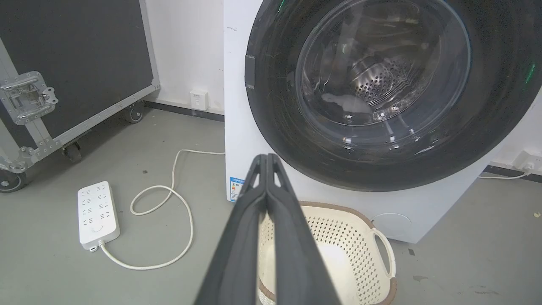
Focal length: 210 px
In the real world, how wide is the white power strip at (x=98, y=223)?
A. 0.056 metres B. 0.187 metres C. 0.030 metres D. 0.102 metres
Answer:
D
